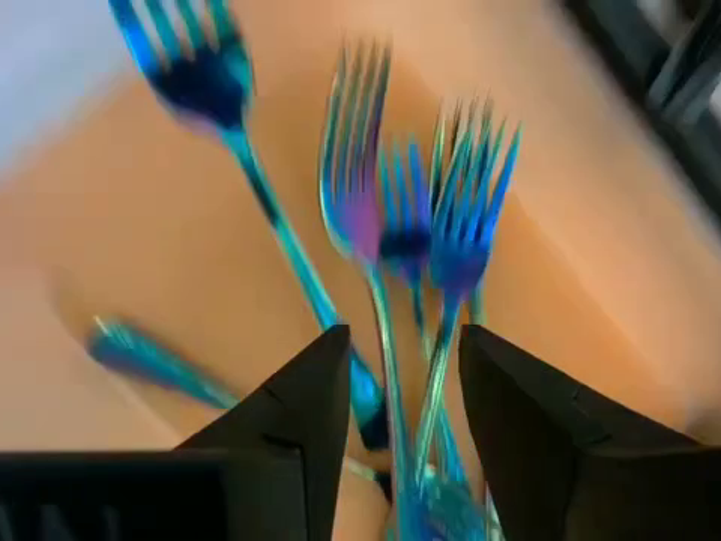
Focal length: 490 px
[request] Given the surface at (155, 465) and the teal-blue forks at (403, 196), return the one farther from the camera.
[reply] teal-blue forks at (403, 196)
